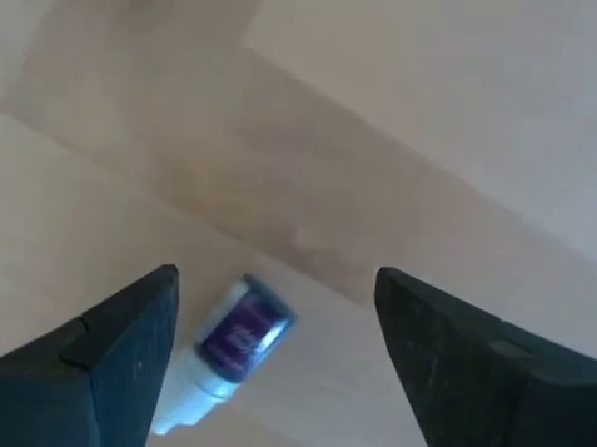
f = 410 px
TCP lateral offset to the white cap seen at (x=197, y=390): left: 2.2 centimeters
